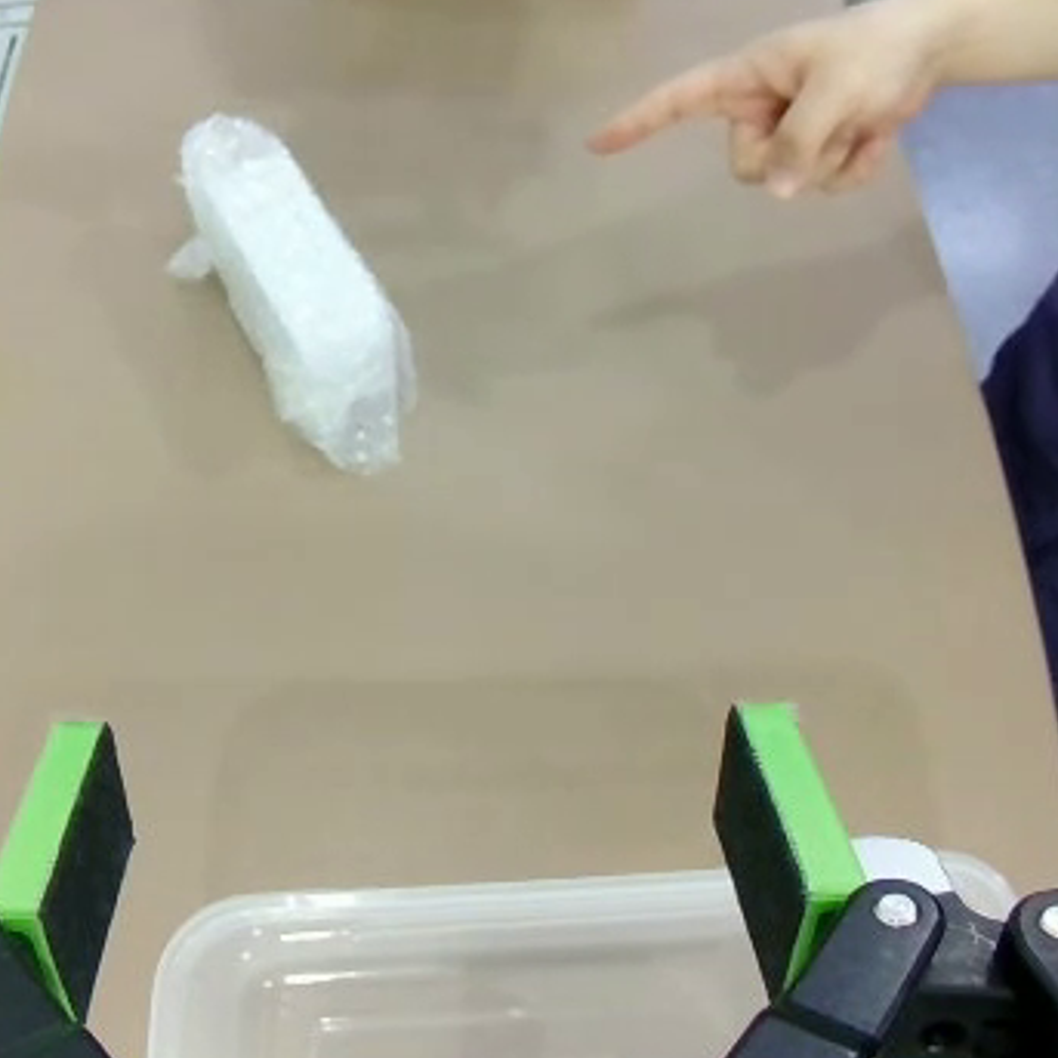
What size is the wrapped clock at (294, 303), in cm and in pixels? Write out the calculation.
Actual size ~ 20.1 cm
Opposite edges: (182, 140), (398, 456)
Apparent size = sqrt((398 - 182)**2 + (456 - 140)**2) = 383 px
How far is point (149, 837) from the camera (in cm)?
48.5
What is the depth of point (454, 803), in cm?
49.2
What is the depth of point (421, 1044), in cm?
43.9
